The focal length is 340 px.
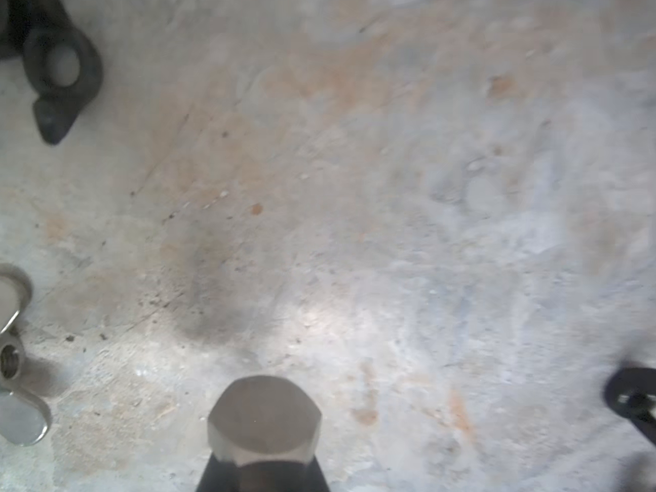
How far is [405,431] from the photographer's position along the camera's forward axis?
0.514 ft

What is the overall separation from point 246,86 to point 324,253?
0.059 meters

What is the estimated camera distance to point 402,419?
154 millimetres

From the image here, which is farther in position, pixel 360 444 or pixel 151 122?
pixel 360 444

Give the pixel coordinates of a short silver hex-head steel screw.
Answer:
(265, 420)

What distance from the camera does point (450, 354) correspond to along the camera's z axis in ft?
0.497

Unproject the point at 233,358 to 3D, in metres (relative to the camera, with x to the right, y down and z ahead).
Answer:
(-0.037, 0.041, 0.127)

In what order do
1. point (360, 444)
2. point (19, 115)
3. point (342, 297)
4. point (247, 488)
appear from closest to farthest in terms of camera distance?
1. point (247, 488)
2. point (19, 115)
3. point (342, 297)
4. point (360, 444)

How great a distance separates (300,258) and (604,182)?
11.4 cm

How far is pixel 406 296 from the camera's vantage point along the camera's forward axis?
0.457 feet

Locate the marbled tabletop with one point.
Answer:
(419, 146)

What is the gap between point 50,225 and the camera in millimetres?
97

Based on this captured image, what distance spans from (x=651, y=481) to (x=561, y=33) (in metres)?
0.207

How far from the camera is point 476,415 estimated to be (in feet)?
0.538

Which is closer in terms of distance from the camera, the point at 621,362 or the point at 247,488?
the point at 247,488

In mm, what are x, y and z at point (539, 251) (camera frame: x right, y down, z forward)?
(78, 2, 149)

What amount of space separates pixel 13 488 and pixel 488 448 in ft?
0.686

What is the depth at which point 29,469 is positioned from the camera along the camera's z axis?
0.115 m

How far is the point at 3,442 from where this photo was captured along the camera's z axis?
0.359 feet
